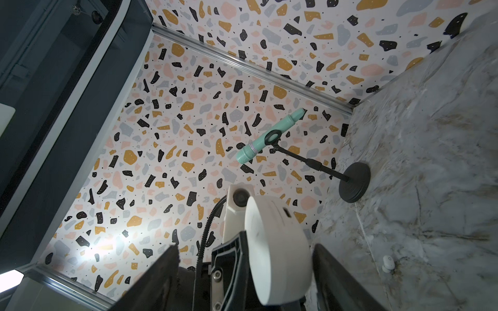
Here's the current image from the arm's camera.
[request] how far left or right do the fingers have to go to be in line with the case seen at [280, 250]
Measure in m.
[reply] Roughly 0.017 metres to the right.
